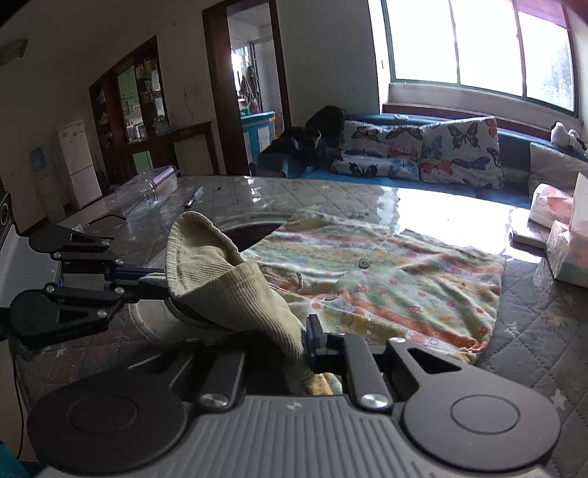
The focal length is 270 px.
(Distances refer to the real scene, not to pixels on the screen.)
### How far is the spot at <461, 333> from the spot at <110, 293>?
305 millimetres

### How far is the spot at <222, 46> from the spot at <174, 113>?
990 millimetres

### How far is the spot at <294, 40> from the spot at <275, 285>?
2297 millimetres

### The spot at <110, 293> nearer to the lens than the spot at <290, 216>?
yep

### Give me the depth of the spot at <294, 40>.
1739 millimetres

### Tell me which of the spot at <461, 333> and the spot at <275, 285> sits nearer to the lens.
the spot at <461, 333>

